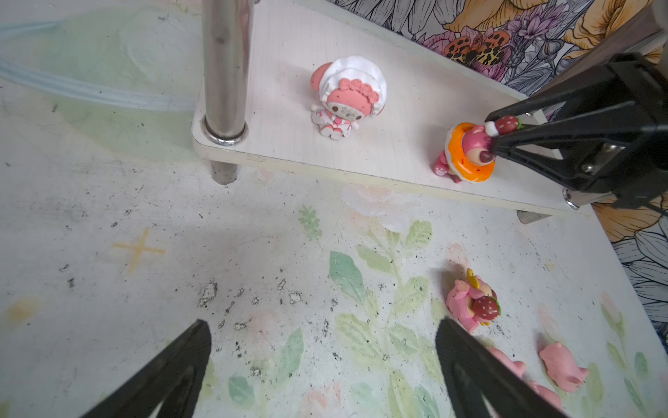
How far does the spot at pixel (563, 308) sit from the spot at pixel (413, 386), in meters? 0.295 m
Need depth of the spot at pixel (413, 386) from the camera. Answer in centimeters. 21.6 cm
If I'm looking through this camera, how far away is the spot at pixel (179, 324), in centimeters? 16.9 cm
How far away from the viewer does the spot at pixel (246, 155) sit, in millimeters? 171 mm
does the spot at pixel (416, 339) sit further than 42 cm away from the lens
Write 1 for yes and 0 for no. 0
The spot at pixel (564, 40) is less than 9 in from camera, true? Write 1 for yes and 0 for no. 0
